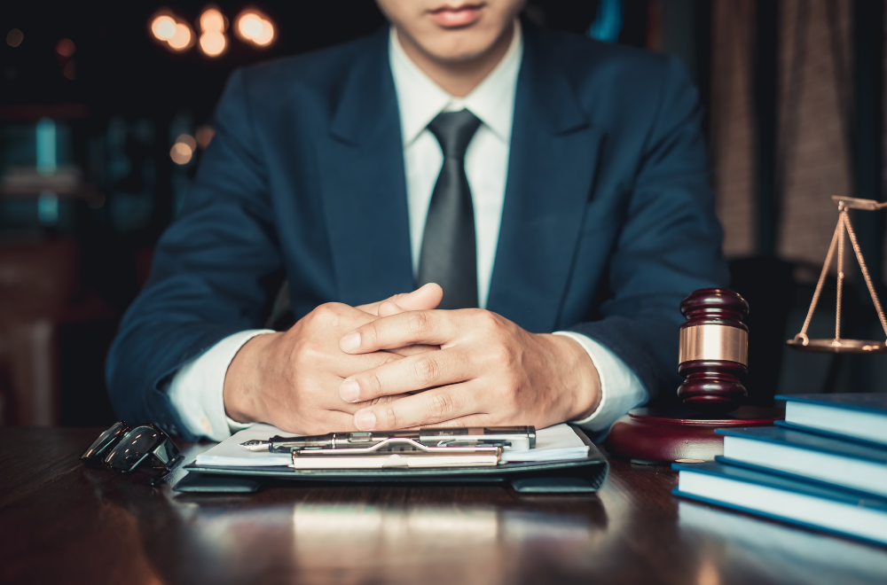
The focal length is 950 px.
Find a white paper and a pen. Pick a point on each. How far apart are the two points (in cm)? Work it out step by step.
White paper: at (242, 456), depth ≈ 49.2 cm
Pen: at (421, 437), depth ≈ 48.7 cm
Offset across the image ≈ 9.4 cm
Depth offset = 49.2 − 48.7 = 0.5 cm
Distance = √(offset across the image² + depth offset²) = √(9.4² + 0.5²) = 9.4 cm
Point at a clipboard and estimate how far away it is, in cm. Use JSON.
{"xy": [414, 474], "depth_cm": 46.5}
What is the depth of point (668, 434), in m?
0.53
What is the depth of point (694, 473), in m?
0.47
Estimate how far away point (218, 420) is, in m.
0.65
